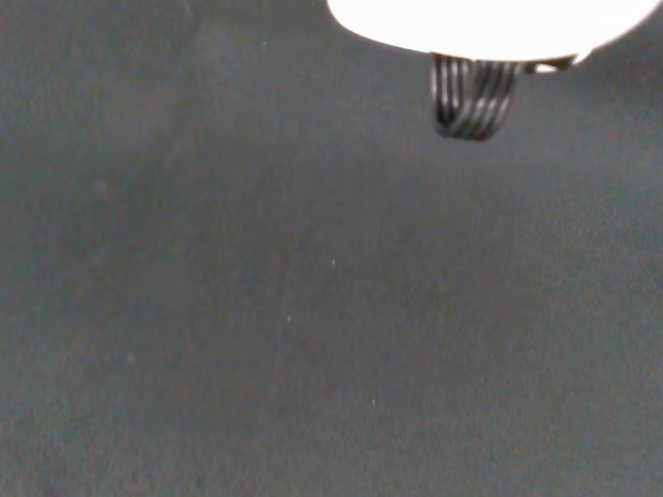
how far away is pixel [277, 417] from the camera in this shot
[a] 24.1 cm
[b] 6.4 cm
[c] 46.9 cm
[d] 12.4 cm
a
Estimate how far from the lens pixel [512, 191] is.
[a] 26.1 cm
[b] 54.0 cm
a
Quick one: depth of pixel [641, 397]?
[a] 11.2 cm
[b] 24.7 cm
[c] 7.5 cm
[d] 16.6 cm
b
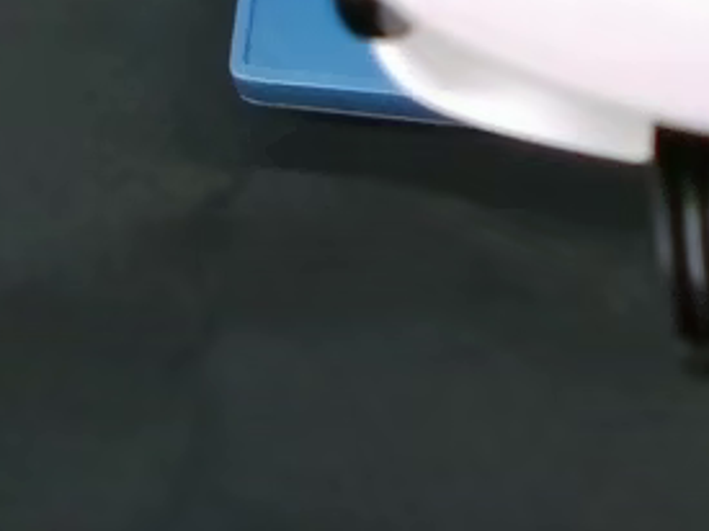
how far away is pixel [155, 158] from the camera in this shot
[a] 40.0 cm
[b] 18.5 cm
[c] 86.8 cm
a
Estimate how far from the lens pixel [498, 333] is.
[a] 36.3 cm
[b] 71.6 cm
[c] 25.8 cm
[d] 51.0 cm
a
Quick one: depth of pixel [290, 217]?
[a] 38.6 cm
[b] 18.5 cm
a
